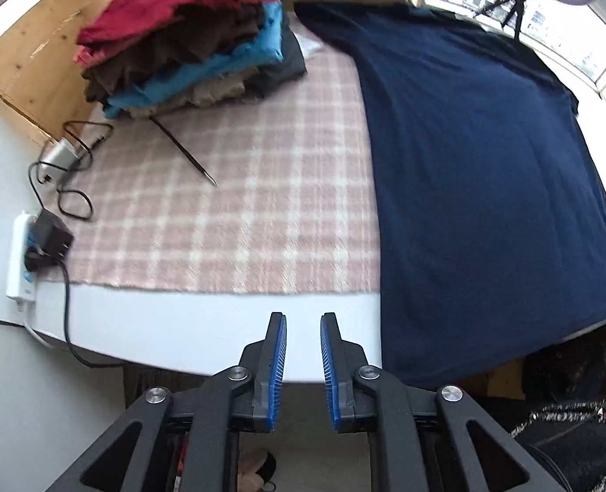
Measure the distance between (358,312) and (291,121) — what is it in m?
0.255

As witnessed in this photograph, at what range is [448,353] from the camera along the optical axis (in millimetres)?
231

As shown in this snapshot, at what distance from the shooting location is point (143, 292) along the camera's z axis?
271mm

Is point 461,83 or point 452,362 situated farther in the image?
point 461,83

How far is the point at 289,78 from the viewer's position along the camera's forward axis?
0.344 m

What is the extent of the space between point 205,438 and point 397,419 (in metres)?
0.050

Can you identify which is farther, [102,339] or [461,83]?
[461,83]

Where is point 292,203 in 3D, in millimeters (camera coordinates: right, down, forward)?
(-12, -48, 302)

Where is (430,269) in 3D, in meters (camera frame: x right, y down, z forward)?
(0.131, 0.024, 0.258)

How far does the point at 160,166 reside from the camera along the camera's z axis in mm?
322

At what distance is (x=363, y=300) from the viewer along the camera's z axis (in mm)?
264

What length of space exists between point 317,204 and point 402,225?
0.321 feet

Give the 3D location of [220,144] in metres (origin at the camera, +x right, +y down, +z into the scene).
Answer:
(-0.108, -0.134, 0.327)

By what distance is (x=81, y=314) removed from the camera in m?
0.264

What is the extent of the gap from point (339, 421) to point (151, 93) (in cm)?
39.3

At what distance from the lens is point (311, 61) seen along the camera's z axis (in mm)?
365

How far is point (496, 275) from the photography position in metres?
0.250

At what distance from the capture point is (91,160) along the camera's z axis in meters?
0.331

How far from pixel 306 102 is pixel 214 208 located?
0.198 meters

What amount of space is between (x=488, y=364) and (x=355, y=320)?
0.164 metres
